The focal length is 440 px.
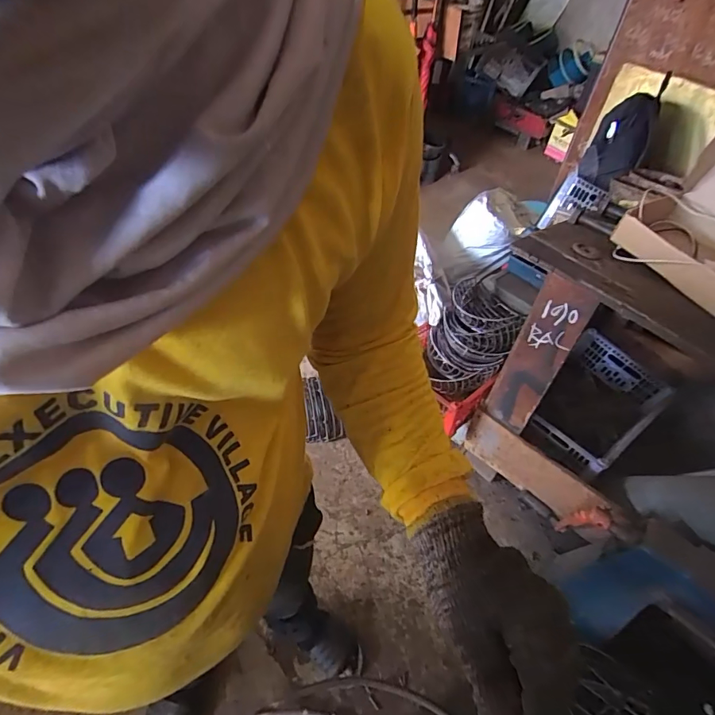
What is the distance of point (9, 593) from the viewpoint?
225 mm

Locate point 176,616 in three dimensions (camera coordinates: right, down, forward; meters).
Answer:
(-0.107, 0.152, 0.261)

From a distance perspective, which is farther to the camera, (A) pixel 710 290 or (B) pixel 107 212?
(A) pixel 710 290

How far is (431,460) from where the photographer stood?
0.36 m

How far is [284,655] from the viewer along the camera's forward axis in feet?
3.38

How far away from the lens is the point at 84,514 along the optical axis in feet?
0.75

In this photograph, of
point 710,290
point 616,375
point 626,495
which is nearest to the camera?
point 710,290

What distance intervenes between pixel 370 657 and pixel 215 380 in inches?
43.75

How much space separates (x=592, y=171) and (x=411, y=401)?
1.36 meters

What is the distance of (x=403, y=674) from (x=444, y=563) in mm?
942

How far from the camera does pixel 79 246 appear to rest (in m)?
0.14

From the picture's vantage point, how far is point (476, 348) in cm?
131.2

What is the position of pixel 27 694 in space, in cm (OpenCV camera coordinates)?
(-19.0, 19.5, 25.5)

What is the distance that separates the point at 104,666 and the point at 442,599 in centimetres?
21.1

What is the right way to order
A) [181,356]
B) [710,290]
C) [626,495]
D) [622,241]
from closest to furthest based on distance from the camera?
[181,356] → [710,290] → [622,241] → [626,495]

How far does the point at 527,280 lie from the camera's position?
1517 millimetres

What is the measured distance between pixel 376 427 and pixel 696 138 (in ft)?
5.51

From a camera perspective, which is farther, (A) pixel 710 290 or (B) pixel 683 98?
(B) pixel 683 98

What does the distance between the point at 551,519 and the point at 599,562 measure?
0.20 m

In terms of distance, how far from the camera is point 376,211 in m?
0.24

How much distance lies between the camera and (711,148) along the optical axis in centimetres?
83.9

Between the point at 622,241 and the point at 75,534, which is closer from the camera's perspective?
the point at 75,534

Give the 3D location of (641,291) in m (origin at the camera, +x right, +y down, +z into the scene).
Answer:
(0.546, -0.128, 0.851)
